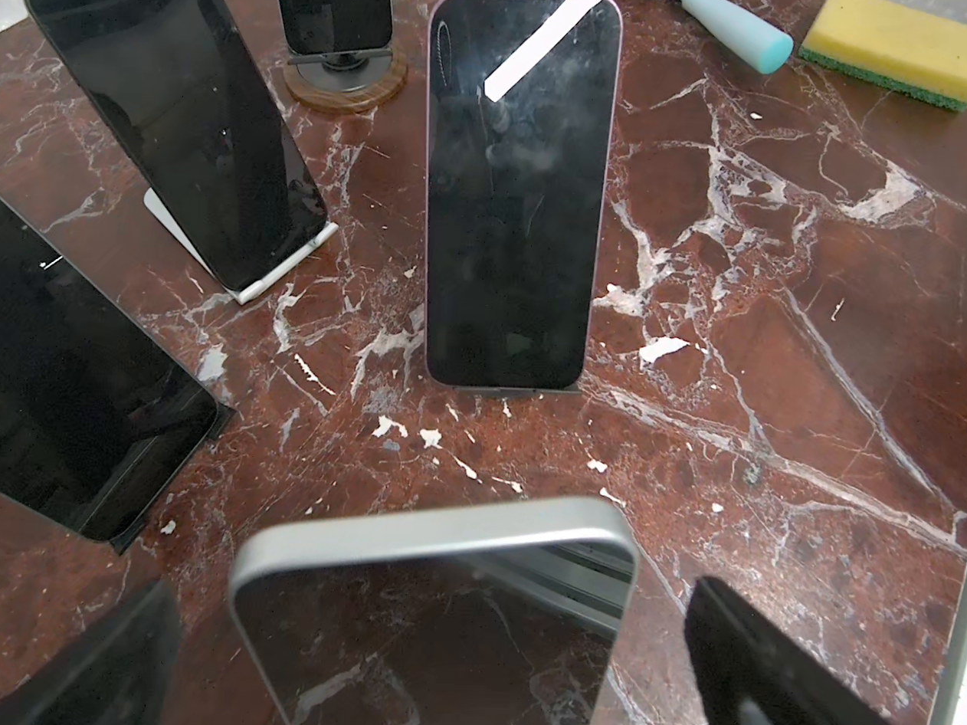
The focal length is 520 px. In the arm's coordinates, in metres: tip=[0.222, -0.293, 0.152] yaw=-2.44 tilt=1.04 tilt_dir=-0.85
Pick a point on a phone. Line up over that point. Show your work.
Phone: pixel (525, 53)
Spot straight below the gripper: (429, 612)
Offset right in the picture ≈ 0.036 m
Offset up in the picture ≈ 0.171 m
Picture right, in the arm's axes = (cos(yaw), sin(yaw)) = (cos(-2.44), sin(-2.44)) = (-0.764, -0.645)
Picture up, in the arm's axes = (-sin(yaw), cos(yaw)) = (0.645, -0.764)
Move = offset right × picture right + offset up × picture up = 0.036 × (-0.764, -0.645) + 0.171 × (0.645, -0.764) = (0.083, -0.154) m
Target = tip + move = (0.222, -0.293) + (0.083, -0.154) = (0.305, -0.447) m
Distance to move = √(0.083² + (-0.154)²) = 0.175 m
Lined up before the move (within 0.02 m)? 0.175 ≥ 0.02, so no
